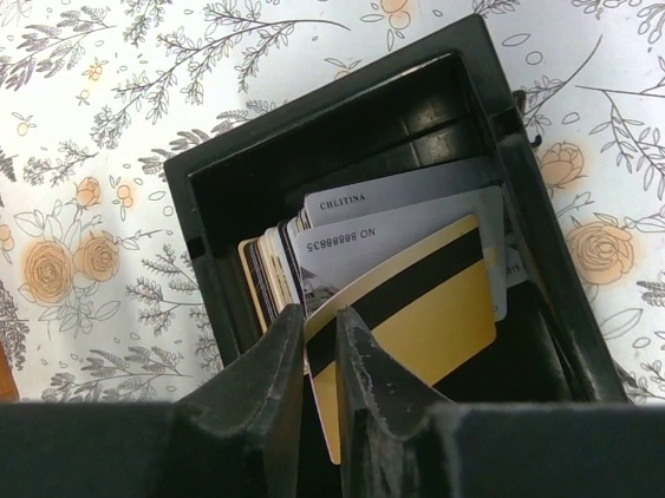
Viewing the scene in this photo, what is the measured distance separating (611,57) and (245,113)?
0.167m

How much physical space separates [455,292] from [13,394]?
0.291 metres

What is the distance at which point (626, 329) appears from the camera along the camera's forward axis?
210 mm

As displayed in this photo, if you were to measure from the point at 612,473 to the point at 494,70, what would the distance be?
0.153 meters

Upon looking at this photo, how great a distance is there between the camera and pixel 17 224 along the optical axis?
1.027ft

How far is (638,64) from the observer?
0.207m

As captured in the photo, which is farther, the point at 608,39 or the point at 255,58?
the point at 255,58

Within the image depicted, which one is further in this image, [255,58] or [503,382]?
[255,58]

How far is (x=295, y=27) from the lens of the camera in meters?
0.252

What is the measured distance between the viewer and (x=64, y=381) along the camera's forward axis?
1.001 feet

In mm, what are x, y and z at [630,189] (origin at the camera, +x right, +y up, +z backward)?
(121, 24, -209)

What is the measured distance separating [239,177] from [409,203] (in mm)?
67

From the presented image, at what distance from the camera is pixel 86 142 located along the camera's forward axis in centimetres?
29.5

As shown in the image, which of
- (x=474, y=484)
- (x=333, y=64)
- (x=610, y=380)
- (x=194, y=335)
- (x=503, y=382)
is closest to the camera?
(x=474, y=484)

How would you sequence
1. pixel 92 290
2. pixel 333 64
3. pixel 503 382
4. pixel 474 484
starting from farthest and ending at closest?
pixel 92 290, pixel 333 64, pixel 503 382, pixel 474 484

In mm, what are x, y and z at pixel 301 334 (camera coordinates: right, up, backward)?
(-8, -22, -129)

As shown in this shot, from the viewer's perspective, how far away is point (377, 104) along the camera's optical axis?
0.597 ft

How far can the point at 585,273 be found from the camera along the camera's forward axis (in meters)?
0.214

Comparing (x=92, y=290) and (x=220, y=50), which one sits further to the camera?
(x=92, y=290)

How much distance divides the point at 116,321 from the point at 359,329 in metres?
0.216

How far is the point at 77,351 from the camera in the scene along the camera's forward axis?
0.301 m

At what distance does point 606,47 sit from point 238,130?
15.3 centimetres

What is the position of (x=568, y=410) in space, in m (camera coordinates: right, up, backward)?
(0.016, -0.011, -0.034)
